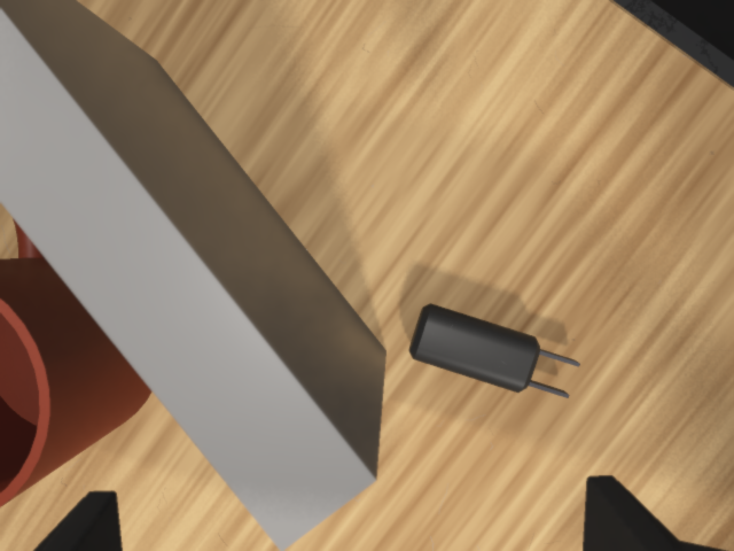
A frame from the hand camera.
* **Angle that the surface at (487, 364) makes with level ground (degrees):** 2°
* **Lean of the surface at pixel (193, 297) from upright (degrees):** 90°
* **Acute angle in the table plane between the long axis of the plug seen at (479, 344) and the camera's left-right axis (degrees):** 17°
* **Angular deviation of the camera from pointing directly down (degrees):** 5°
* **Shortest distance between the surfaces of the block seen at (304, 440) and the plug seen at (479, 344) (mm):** 9 millimetres
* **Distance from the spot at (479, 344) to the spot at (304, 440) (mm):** 123 millimetres
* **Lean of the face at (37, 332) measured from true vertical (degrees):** 1°
